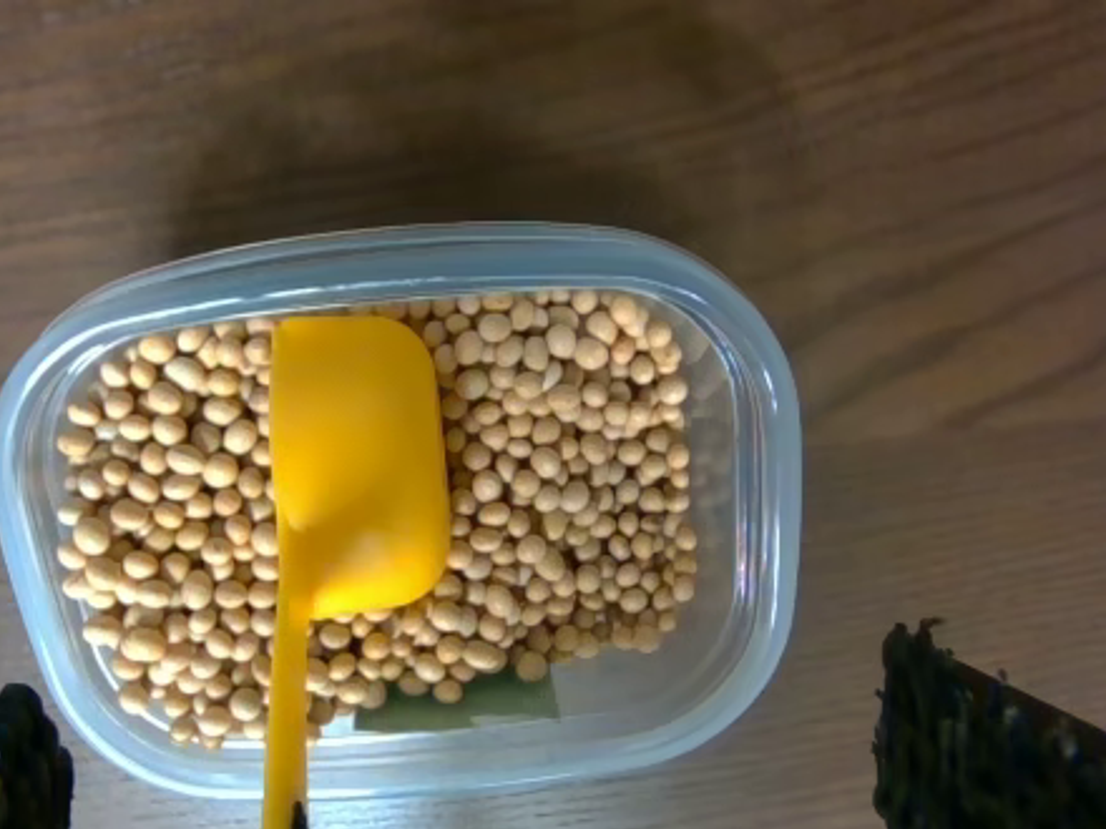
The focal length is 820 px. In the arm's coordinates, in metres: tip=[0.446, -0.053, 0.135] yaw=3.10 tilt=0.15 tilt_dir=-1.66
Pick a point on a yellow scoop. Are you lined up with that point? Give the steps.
Yellow scoop: at (358, 440)
Spot straight below the gripper: (441, 530)
Error right in the image ≈ -0.016 m
Error up in the image ≈ 0.018 m
Image right, in the arm's axes = (cos(yaw), sin(yaw)) = (cos(3.10), sin(3.10)) = (-0.999, 0.042)
Image up, in the arm's axes = (-sin(yaw), cos(yaw)) = (-0.042, -0.999)
Move = error right × image right + error up × image up = -0.016 × (-0.999, 0.042) + 0.018 × (-0.042, -0.999) = (0.015, -0.019) m
Target = tip + move = (0.446, -0.053) + (0.015, -0.019) = (0.461, -0.072) m
Length of the move = √(0.015² + (-0.019)²) = 0.024 m
Lined up (within 0.02 m)? 0.024 ≥ 0.02, so no
